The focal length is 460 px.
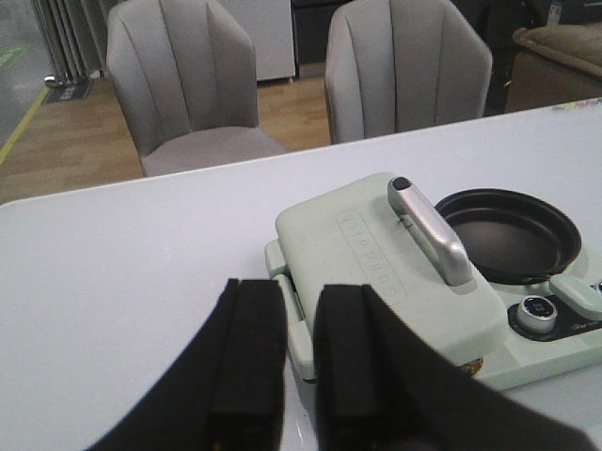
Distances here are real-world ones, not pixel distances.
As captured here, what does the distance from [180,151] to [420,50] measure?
851mm

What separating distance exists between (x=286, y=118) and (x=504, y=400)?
2.97 m

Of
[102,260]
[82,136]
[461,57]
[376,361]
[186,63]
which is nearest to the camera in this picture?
[376,361]

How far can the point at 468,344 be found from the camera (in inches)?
14.87

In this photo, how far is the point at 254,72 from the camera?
161.1 cm

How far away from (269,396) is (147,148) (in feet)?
5.29

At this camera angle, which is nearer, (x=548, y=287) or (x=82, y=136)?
(x=548, y=287)

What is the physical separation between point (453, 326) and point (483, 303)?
0.109ft

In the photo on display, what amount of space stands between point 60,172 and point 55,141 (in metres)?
0.44

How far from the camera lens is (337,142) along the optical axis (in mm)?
1327

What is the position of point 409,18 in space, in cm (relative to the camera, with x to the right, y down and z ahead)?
(30.9, -53.4, 133.0)

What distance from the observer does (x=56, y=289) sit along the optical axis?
623mm

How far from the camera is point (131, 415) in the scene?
2.57 inches

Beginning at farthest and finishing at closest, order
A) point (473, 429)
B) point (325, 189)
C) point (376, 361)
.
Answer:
point (325, 189), point (376, 361), point (473, 429)

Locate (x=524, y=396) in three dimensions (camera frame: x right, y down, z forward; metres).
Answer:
(0.217, 0.187, 0.454)

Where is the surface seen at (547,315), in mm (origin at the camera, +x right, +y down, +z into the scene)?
(229, 103, 434)

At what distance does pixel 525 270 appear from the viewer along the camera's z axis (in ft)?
1.69

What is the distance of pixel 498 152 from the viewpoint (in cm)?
85.4

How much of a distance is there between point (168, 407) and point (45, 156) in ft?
10.07

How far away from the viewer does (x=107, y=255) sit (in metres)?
0.68

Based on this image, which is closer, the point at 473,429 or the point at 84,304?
the point at 473,429

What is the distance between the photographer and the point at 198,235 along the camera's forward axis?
2.308 ft
